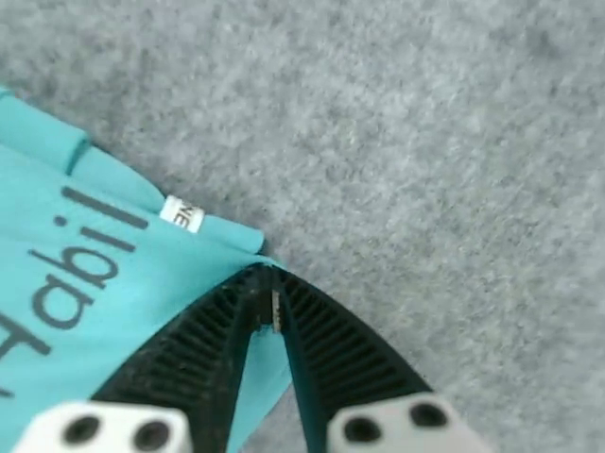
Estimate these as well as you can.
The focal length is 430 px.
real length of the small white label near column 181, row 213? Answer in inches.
0.4 in.
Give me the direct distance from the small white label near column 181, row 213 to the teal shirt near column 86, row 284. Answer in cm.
3.2 cm.
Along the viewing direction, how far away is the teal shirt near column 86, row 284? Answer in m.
0.119 m.
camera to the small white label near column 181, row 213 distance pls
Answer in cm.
12.1 cm.
